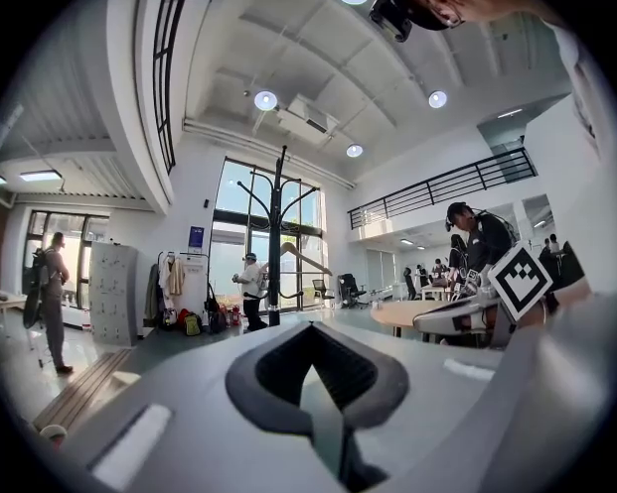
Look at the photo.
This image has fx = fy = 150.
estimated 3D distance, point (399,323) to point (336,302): 4.28 meters
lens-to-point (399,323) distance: 0.92 meters
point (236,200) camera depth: 3.83 meters
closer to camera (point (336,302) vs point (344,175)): point (336,302)
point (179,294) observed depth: 2.30 meters
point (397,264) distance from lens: 6.56 meters
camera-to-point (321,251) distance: 5.37 meters
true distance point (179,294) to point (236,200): 2.73 meters
